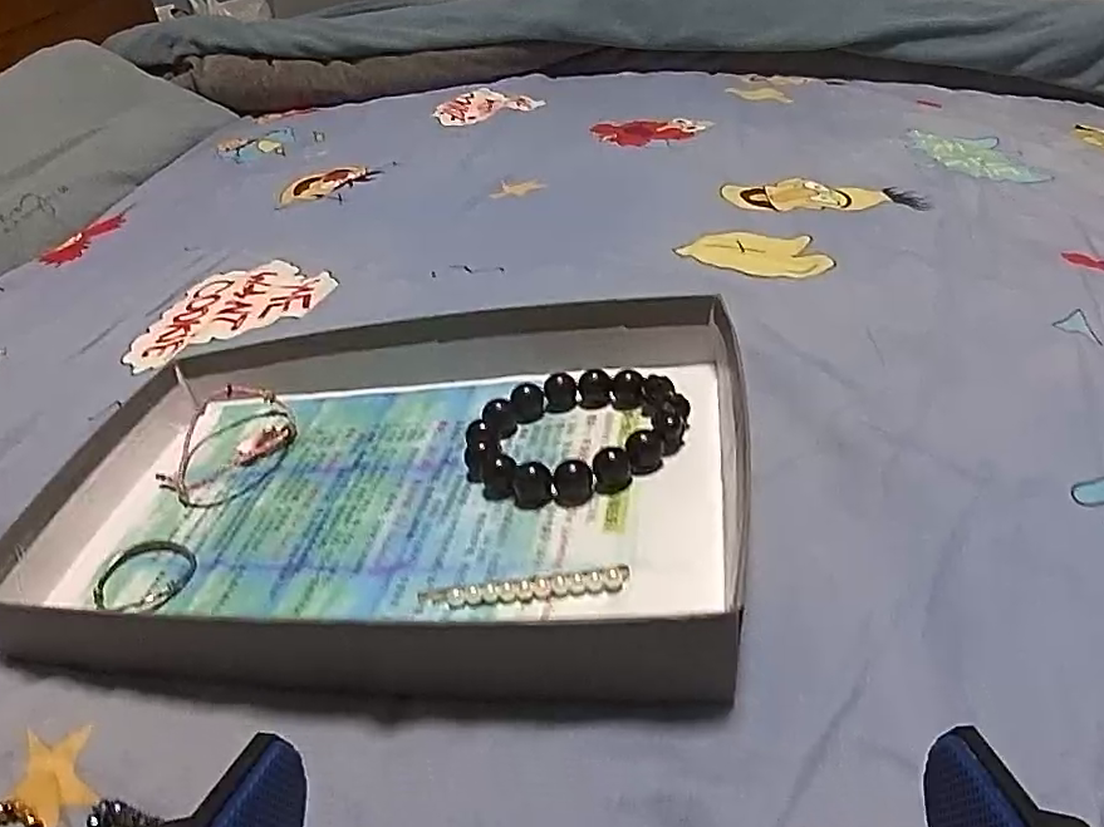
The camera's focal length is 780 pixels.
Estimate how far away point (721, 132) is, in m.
0.72
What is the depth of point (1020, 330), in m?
0.35
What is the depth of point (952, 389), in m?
0.32
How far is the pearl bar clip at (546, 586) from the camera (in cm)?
25.8
